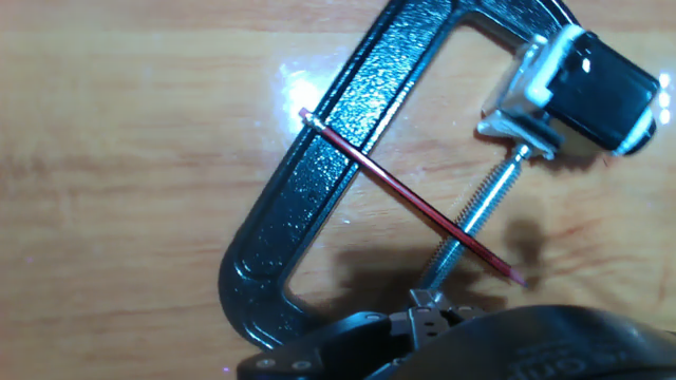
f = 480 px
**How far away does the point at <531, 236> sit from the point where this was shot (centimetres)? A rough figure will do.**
~33 centimetres

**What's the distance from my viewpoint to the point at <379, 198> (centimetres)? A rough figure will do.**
~33 centimetres

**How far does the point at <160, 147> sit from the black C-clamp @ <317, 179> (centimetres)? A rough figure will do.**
~11 centimetres

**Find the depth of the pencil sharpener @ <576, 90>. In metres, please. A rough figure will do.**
~0.24 metres

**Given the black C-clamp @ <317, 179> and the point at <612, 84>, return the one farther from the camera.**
the black C-clamp @ <317, 179>

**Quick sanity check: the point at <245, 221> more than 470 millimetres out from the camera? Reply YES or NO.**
NO

